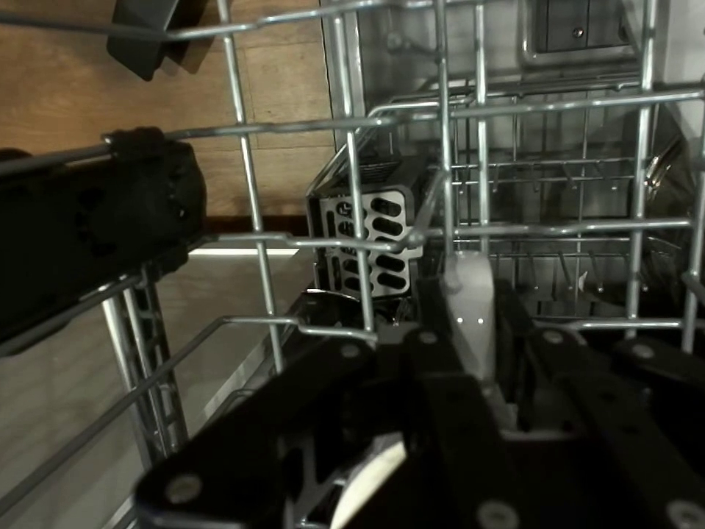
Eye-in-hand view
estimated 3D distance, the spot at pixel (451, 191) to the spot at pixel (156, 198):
117 millimetres
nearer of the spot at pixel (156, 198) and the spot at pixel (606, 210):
The spot at pixel (156, 198)
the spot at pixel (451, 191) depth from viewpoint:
217 millimetres
